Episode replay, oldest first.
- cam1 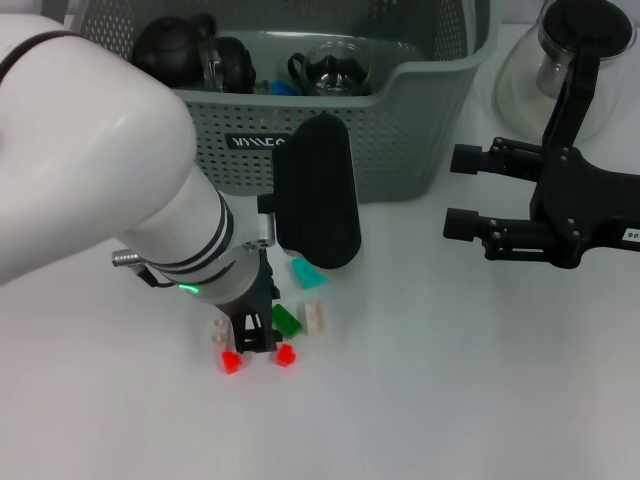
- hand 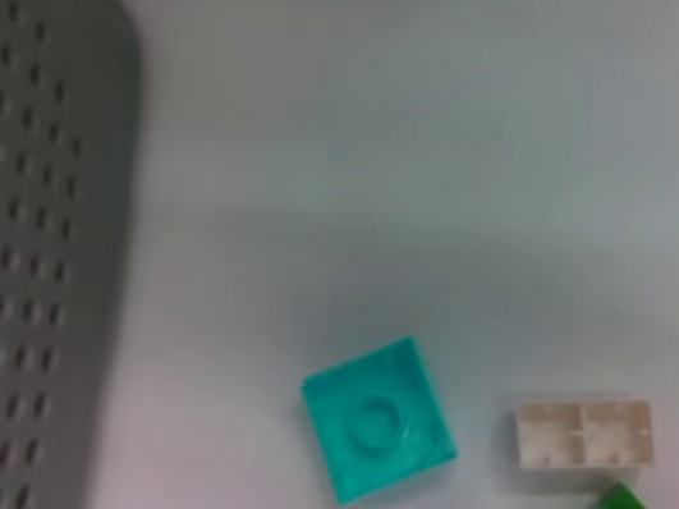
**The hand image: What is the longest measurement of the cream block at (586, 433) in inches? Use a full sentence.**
The length of the cream block at (586, 433) is about 1.2 inches.

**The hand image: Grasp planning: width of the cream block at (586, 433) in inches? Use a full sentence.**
To grasp the cream block at (586, 433), the gripper must open about 0.6 inches.

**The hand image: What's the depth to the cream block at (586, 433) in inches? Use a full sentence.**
By my estimate, the cream block at (586, 433) is 7.3 inches from the camera.

